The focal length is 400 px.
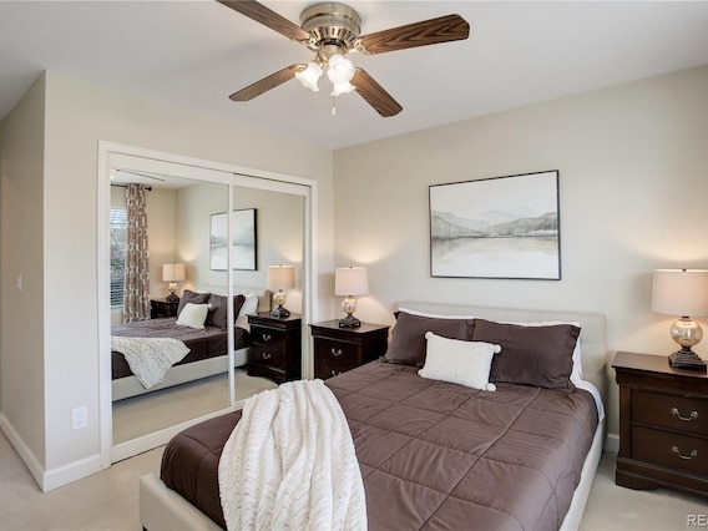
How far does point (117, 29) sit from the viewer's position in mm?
2095

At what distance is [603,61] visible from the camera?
2375 millimetres

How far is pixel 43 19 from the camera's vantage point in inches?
79.3

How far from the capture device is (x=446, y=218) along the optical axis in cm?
351

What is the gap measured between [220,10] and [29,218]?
6.48ft

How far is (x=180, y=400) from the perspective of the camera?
3.33 metres

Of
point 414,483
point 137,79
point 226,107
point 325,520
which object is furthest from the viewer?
point 226,107

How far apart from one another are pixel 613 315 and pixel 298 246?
283 cm

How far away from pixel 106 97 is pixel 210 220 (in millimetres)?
1105

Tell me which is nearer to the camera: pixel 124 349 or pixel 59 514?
pixel 59 514

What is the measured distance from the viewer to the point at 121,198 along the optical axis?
9.53ft

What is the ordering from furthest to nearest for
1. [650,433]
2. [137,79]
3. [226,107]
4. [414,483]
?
1. [226,107]
2. [137,79]
3. [650,433]
4. [414,483]

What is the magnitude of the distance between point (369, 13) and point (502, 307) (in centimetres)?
232

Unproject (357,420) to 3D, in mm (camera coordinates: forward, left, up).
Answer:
(2018, -19, -778)

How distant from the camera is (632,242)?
8.73ft

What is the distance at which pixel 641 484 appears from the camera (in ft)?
7.46

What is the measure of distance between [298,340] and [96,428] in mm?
1856

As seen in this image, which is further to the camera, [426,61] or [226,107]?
[226,107]

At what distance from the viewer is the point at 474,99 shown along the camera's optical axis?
294 centimetres

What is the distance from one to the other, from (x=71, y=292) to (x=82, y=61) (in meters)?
1.40

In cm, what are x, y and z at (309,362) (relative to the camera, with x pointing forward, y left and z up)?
(429, 46, -102)

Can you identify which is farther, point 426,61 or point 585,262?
point 585,262

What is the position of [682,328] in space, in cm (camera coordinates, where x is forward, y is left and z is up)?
(231, -195, -37)
